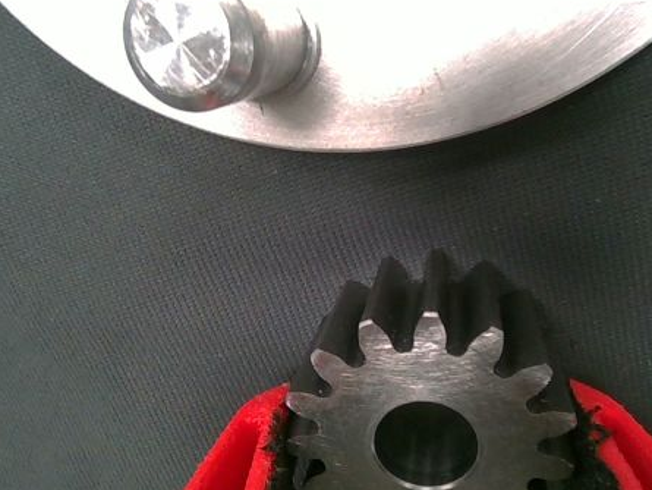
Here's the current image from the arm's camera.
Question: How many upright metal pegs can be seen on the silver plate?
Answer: There is one metal peg in view.

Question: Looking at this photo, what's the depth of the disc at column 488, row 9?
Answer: 7.4 cm.

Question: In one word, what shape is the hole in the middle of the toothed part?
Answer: Round

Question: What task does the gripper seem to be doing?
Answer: Putting a gear onto a peg

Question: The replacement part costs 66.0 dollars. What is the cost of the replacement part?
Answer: 66.0 dollars

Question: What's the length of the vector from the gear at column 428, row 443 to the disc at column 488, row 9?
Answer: 6.3 cm.

